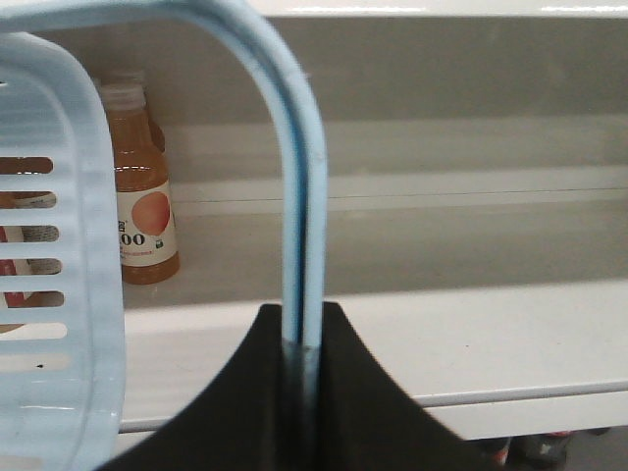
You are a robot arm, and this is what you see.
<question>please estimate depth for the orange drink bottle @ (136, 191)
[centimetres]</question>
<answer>50.5</answer>
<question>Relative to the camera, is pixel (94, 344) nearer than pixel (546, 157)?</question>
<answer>Yes.</answer>
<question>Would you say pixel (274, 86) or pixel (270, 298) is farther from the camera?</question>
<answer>pixel (270, 298)</answer>
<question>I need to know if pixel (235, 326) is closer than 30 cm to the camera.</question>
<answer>No.</answer>
